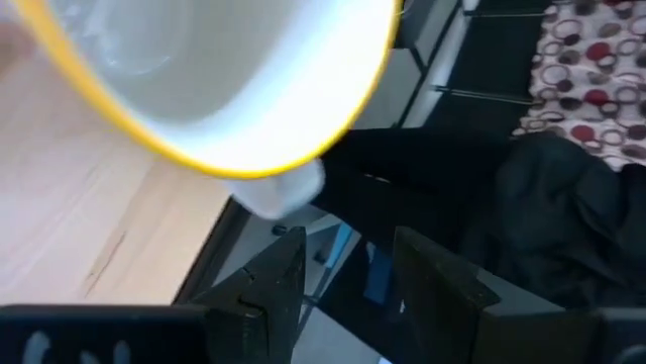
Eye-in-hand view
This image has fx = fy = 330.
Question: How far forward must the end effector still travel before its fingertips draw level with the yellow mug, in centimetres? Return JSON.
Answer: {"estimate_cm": 6.2}

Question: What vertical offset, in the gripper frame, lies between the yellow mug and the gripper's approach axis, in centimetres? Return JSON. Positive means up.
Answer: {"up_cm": 5.7}

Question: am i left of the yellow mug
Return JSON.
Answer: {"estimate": false}

